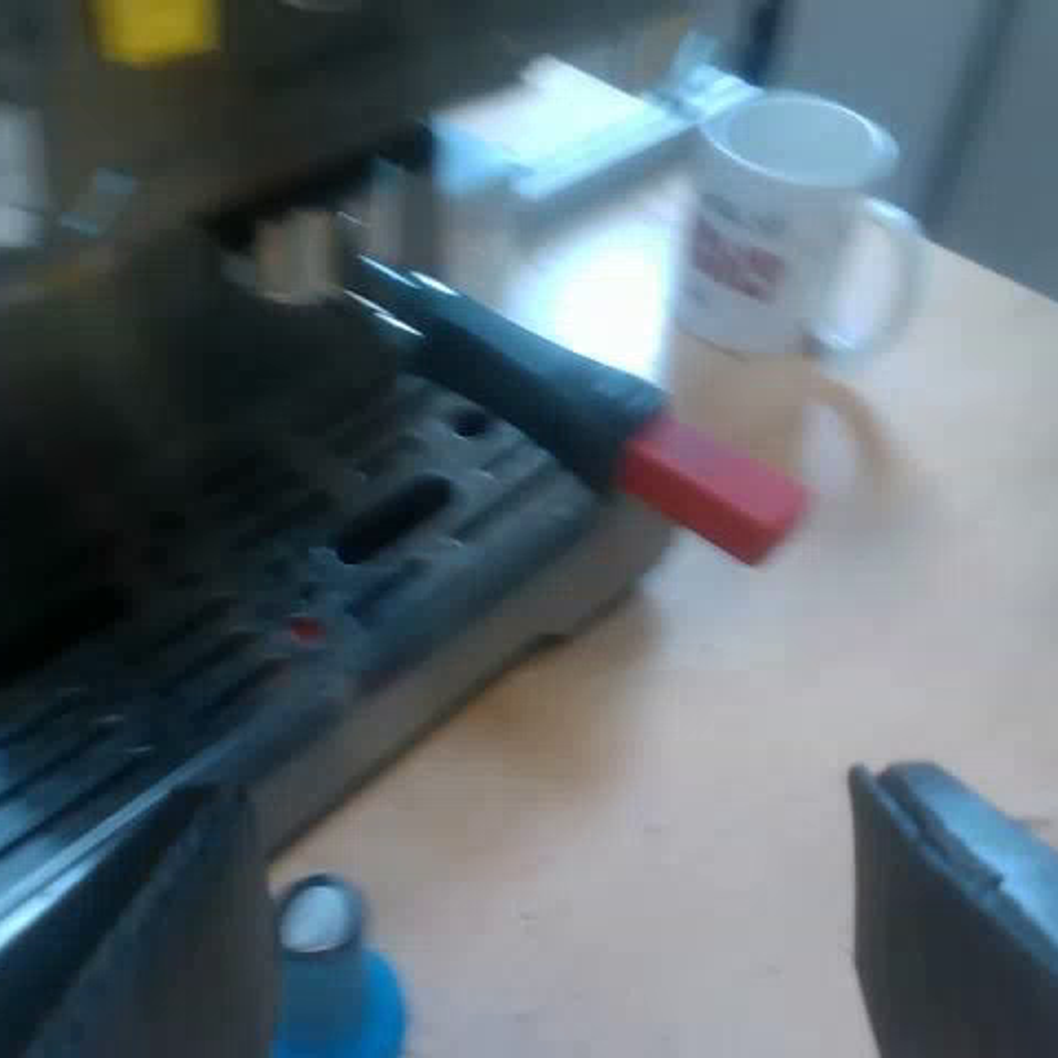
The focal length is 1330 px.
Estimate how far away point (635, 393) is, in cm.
34.7
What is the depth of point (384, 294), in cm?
37.6
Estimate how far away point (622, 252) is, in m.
0.68
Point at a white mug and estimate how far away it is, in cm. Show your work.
Position in the image: (799, 203)
Edge pixels: (787, 351), (829, 101)
Span in pixels = sqrt((829 - 787)^2 + (351 - 101)^2) = 254 px
True span: about 11.5 cm
Depth = focal length * true span / span in pixels = 1330 * 11.5 / 254 = 60.2 cm
